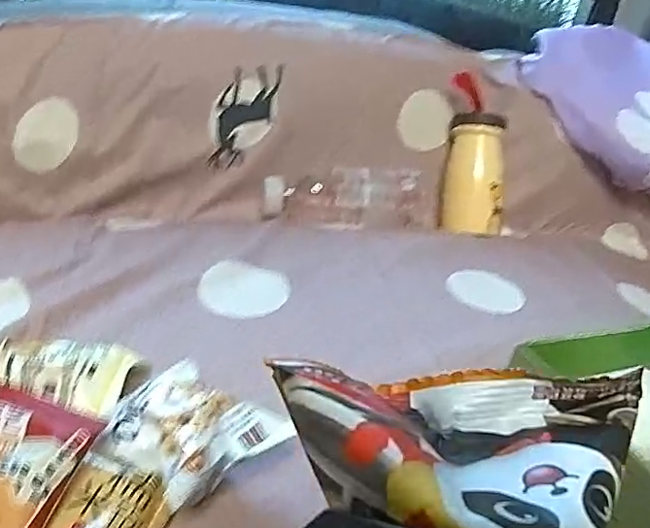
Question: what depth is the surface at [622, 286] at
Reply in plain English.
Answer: 0.569 meters from the camera.

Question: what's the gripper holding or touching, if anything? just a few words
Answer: can't tell, gripper not clearly visible

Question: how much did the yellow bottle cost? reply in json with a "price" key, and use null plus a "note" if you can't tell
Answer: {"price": null, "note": "can't tell the price from the photo"}

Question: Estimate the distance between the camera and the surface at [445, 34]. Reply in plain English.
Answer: Approximately 1.357 meters.

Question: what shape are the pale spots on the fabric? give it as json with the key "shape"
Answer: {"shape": "round or oval"}

